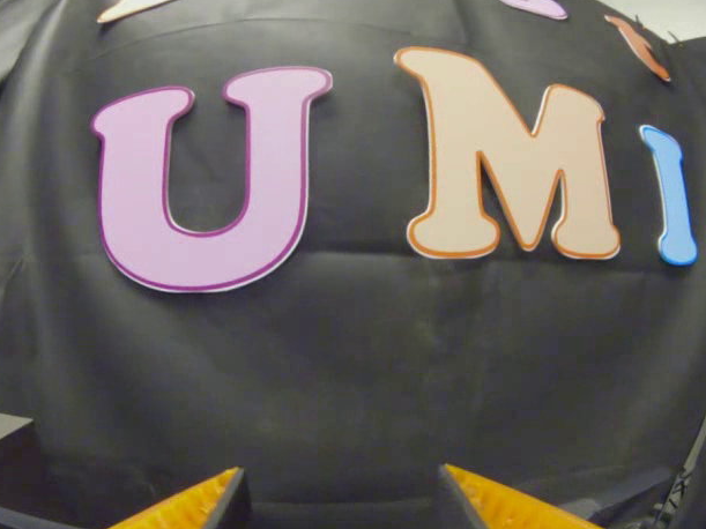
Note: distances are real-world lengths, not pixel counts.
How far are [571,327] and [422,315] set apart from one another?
0.213 metres

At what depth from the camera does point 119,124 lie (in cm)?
38.6

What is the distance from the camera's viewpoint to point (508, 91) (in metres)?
0.416

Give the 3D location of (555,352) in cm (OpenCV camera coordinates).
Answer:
(26.4, 12.1, 42.8)

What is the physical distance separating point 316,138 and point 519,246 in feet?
0.879

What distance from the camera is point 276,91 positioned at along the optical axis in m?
0.386

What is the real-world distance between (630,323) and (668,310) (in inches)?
4.49

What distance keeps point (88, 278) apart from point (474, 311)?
1.561 feet

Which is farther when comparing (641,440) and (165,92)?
(641,440)

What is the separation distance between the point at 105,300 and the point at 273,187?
26.1cm

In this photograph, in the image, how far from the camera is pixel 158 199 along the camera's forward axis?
0.394 metres

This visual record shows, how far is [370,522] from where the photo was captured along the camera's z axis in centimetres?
40.5

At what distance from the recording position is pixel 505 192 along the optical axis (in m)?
0.402

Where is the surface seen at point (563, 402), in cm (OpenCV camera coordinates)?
(29.3, 20.5, 43.0)

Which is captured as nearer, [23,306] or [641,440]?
[23,306]

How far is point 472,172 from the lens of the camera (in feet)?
1.289

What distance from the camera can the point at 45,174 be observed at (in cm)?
38.7

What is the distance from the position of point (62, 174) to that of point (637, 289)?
2.752ft

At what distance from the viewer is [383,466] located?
0.407 metres

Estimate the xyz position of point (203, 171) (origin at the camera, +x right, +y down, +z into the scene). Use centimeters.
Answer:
(-16.6, -12.7, 39.8)

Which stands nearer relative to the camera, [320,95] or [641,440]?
[320,95]
